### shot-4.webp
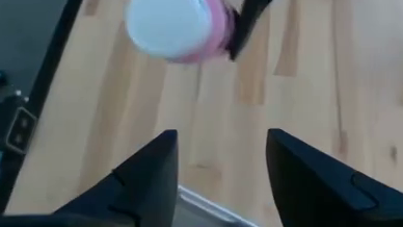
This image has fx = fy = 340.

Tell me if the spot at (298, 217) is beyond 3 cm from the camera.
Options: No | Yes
Yes
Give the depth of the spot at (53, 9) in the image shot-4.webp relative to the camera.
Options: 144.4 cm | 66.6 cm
144.4 cm
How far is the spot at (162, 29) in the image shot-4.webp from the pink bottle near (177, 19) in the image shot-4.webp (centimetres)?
0.6 cm.
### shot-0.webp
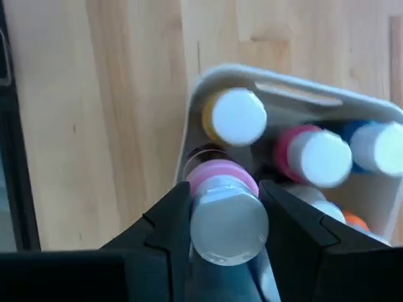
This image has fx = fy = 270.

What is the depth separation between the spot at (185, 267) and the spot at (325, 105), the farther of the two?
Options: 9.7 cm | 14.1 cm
9.7 cm
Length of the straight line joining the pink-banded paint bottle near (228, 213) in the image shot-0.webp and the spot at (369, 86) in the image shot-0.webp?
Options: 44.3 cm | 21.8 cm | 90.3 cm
21.8 cm
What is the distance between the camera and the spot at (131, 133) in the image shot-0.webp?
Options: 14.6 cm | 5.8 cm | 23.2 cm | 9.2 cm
23.2 cm
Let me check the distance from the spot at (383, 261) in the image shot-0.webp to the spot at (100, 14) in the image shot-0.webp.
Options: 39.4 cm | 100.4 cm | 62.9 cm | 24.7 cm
24.7 cm
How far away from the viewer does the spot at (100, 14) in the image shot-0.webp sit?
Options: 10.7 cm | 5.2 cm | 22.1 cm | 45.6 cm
22.1 cm
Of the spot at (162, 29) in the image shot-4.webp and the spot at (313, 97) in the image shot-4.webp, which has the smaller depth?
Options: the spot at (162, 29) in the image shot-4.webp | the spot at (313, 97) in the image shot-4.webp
the spot at (162, 29) in the image shot-4.webp
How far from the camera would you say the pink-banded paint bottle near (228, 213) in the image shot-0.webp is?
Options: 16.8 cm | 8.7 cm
8.7 cm
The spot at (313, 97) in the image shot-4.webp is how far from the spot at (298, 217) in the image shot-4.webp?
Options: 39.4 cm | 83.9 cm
39.4 cm
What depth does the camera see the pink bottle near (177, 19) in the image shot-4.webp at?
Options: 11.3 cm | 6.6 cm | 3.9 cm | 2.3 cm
11.3 cm
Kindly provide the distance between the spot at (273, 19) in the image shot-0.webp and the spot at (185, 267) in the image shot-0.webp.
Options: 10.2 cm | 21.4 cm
21.4 cm
